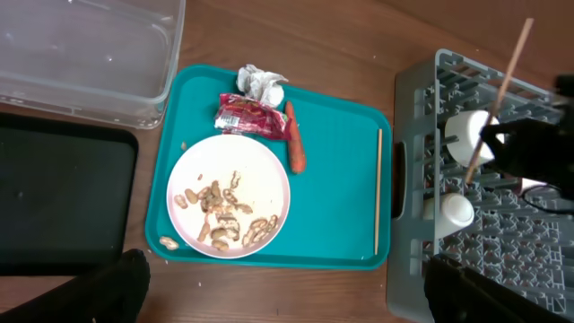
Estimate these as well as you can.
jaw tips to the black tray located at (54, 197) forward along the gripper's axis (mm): 248
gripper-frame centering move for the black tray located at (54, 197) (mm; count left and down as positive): (309, 137)
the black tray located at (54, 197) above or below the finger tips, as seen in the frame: above
